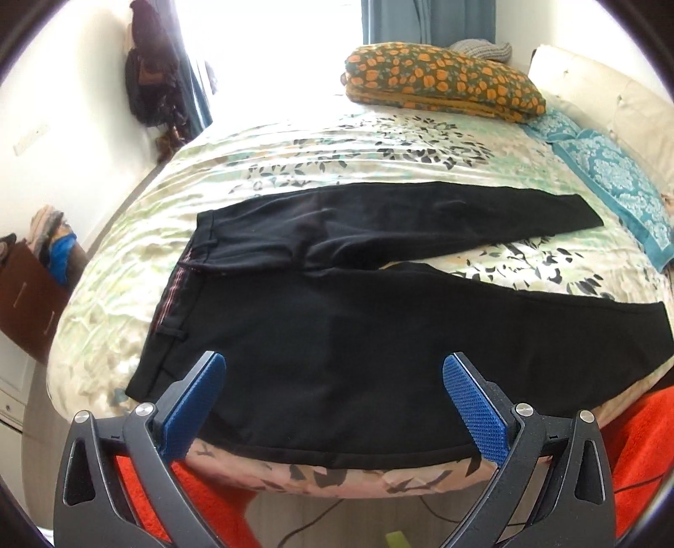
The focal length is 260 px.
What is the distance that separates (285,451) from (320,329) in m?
0.127

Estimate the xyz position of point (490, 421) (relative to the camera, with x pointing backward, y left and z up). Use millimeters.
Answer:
(-64, -51, -46)

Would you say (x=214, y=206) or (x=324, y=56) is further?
(x=324, y=56)

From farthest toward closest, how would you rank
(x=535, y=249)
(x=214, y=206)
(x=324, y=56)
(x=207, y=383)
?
(x=324, y=56) > (x=214, y=206) > (x=535, y=249) > (x=207, y=383)

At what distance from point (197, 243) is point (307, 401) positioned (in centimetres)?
30.3

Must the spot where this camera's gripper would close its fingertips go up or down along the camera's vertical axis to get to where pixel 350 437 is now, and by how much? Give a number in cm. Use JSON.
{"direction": "down", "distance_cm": 9.8}

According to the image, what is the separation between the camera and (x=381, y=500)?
18.5cm

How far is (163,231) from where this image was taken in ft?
1.468

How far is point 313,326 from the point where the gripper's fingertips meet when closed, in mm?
139

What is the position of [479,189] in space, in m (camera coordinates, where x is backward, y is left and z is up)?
(-0.468, -0.310, 0.192)

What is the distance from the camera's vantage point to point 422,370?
0.737ft

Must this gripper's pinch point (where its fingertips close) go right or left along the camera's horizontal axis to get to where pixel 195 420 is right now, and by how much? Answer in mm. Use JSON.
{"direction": "left", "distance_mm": 50}

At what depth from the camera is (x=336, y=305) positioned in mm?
281

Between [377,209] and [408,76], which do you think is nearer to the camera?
[377,209]

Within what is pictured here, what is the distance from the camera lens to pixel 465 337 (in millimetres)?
241

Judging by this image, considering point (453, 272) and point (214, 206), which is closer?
point (453, 272)

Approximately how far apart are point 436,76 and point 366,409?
3.682 feet

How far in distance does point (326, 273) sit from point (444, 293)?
138 millimetres

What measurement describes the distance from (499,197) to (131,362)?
2.327ft

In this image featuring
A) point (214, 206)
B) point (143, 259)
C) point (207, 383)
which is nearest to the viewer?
point (207, 383)

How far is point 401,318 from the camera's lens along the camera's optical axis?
0.842ft

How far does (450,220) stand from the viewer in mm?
394

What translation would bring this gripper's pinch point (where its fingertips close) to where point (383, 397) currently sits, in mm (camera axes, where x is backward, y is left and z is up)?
(-81, -44, -70)

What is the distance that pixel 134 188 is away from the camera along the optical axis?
5.784 feet

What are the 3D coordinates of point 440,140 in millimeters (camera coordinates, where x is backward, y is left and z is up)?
(-672, -328, 426)

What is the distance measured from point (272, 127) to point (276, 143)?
0.177 meters

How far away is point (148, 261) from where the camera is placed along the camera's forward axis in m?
0.392
